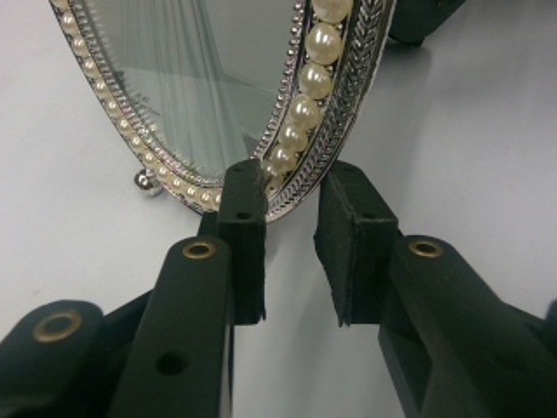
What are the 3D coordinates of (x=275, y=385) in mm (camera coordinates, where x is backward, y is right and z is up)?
(-120, -1, -56)

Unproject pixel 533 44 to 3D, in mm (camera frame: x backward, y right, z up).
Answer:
(-164, 110, 71)

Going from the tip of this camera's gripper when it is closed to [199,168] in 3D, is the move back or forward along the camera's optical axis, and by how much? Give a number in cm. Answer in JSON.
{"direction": "forward", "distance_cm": 3.7}

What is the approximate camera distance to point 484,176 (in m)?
0.139

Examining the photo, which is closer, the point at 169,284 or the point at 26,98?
the point at 169,284

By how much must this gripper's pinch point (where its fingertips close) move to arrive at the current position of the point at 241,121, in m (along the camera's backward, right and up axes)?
(-0.015, -0.014, 0.024)

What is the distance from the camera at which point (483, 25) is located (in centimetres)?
17.7

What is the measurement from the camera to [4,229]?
17.7cm

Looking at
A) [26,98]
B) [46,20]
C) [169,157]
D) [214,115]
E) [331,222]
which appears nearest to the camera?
[331,222]

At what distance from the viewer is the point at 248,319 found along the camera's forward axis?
0.284 ft

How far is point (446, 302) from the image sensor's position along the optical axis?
0.200 ft

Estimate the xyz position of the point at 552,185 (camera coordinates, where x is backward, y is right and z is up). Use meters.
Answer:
(-0.132, 0.095, 0.008)

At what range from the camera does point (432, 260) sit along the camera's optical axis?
0.071 m

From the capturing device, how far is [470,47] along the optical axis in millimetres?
171

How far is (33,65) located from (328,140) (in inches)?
9.75

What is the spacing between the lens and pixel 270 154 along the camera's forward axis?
107 millimetres

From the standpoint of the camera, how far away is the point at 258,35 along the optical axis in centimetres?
10.5

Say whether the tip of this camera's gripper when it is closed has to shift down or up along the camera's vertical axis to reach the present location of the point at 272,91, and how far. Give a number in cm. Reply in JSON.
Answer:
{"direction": "up", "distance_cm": 2.9}

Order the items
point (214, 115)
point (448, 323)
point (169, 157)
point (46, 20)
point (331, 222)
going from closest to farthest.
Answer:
point (448, 323)
point (331, 222)
point (214, 115)
point (169, 157)
point (46, 20)

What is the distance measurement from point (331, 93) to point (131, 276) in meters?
0.107

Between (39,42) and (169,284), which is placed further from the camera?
(39,42)

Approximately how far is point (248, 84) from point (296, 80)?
2.5cm

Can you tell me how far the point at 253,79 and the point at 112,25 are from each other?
0.069 m

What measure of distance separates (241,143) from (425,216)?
0.232 ft

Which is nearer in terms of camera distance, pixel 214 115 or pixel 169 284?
pixel 169 284

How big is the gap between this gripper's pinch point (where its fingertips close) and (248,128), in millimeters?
28
